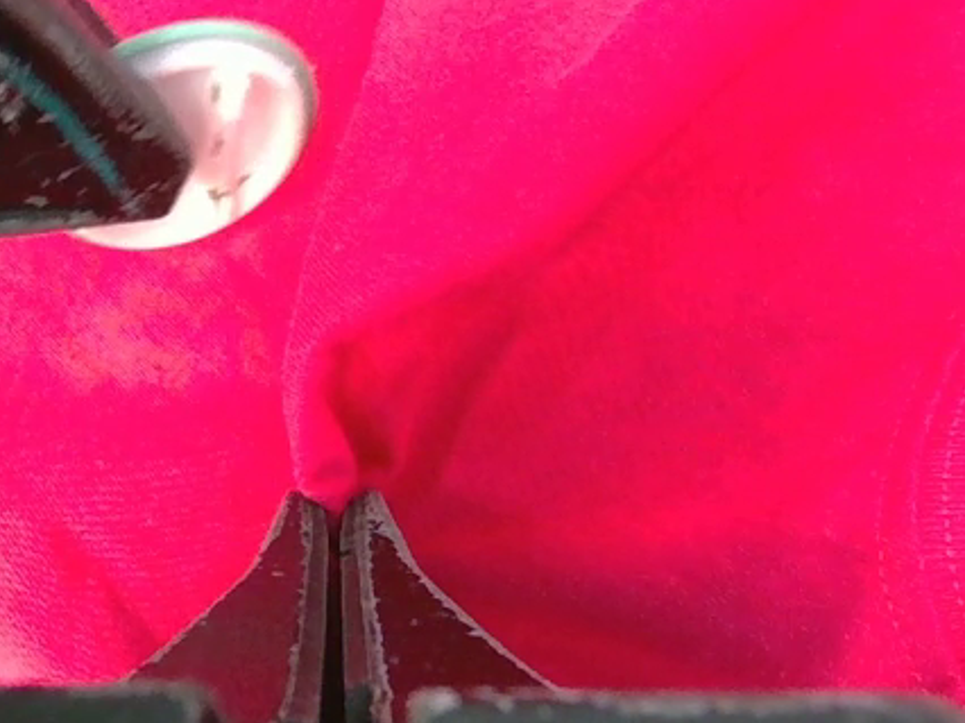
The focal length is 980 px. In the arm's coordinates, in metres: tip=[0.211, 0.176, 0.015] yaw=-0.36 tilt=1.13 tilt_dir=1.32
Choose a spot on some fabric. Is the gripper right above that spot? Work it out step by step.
Fabric: pixel (771, 270)
Where the gripper would land: (339, 510)
Offset right in the image ≈ 0.065 m
Offset up in the image ≈ 0.034 m
Image right, in the arm's axes = (cos(yaw), sin(yaw)) = (cos(-0.36), sin(-0.36)) = (0.936, -0.352)
Image up, in the arm's axes = (-sin(yaw), cos(yaw)) = (0.352, 0.936)
Move = offset right × image right + offset up × image up = 0.065 × (0.936, -0.352) + 0.034 × (0.352, 0.936) = (0.073, 0.009) m
Goal = tip + move = (0.211, 0.176) + (0.073, 0.009) = (0.284, 0.185) m
Length of the move = √(0.073² + 0.009²) = 0.074 m
Lined up (within 0.02 m)? 0.074 ≥ 0.02, so no
